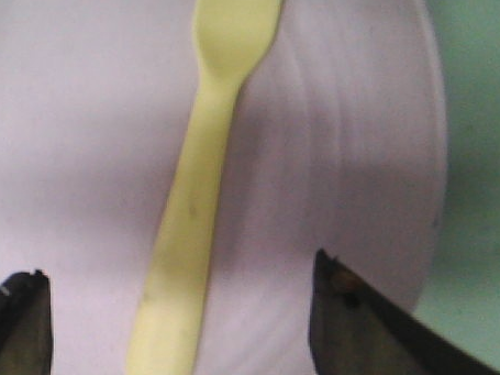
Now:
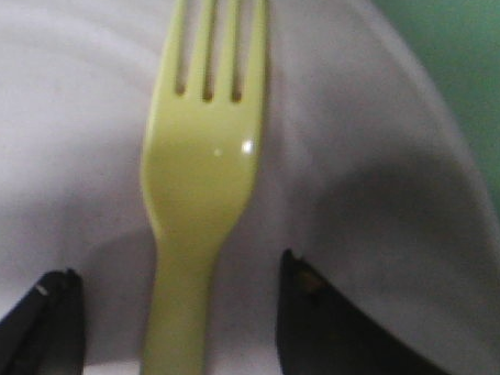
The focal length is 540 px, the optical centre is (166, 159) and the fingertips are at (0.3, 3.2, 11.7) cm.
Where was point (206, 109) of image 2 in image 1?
out of view
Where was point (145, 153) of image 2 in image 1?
[196, 5]
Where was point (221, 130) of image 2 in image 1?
out of view
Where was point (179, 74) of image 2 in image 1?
out of view
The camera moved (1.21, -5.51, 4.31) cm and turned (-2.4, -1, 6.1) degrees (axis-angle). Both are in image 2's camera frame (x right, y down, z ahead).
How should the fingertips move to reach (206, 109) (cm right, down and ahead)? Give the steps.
In image 1: out of view, so can't triangulate
Depth ≈ 11.6 cm
Right of the camera = (x - centre x) · depth / focal length = (206 - 166) · 11.6 / 540 = 0.9 cm
Down from the camera = (y - centre y) · depth / focal length = (109 - 159) · 11.6 / 540 = -1.1 cm
Offset = (right, down, depth) - fingertips = (0.9, -1.1, 11.6) - (0.3, 3.2, 11.7) = (0.6, -4.3, -0.1) cm
Between the fingers? no
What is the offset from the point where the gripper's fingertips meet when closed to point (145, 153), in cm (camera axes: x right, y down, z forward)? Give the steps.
In image 1: (196, 5)
Lens distortion: small
Corrected for the turn = (196, 5) rotated by (2.4, 1, -6.1) degrees = (188, -23)
Shift in y = -23 - 153 = -176 px
Pixels from centre = -23 - 159 = -182 px
Depth = (focal length · move down - pixels from centre · move ahead) / shift = (540 · (-5.51) - (-182) · 4.31) / (-176) = (-2975.4 - (-784.42)) / (-176) = -2190.98 / (-176) = 12.4 cm
Right of the camera = (x - centre x) · depth / focal length = (145 - 166) · 12.4 / 540 = -0.5 cm
Down from the camera = (y - centre y) · depth / focal length = (153 - 159) · 12.4 / 540 = -0.1 cm
Offset = (right, down, depth) - fingertips = (-0.5, -0.1, 12.4) - (0.3, 3.2, 11.7) = (-0.8, -3.3, 0.7) cm
Between the fingers? no
